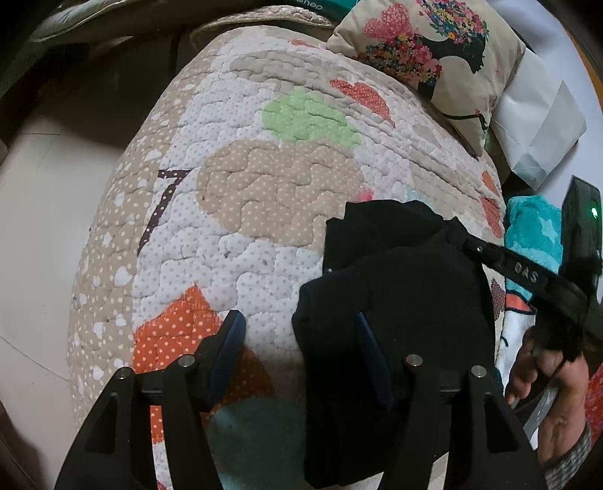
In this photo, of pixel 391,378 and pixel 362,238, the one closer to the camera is pixel 391,378.
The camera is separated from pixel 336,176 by 175 mm.
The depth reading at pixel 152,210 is 123 mm.
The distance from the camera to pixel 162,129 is 144 mm.
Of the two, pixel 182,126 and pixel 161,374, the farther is pixel 182,126.
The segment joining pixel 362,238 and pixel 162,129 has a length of 178 mm.
